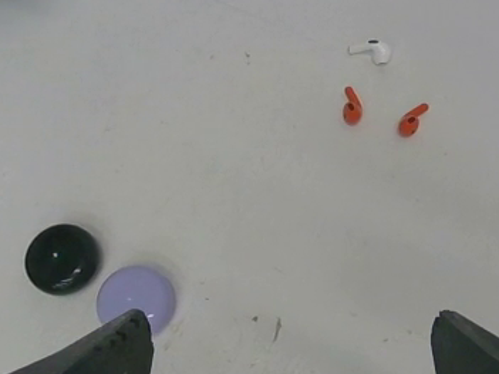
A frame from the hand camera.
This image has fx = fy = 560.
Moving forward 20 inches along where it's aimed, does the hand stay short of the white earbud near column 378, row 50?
No.
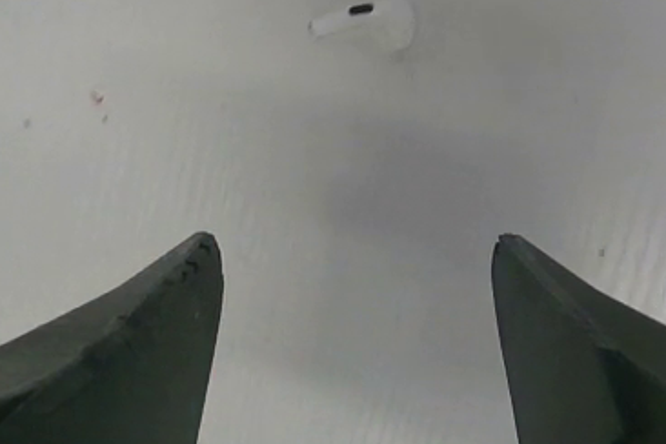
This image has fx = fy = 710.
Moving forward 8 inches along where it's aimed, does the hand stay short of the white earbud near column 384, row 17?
No.
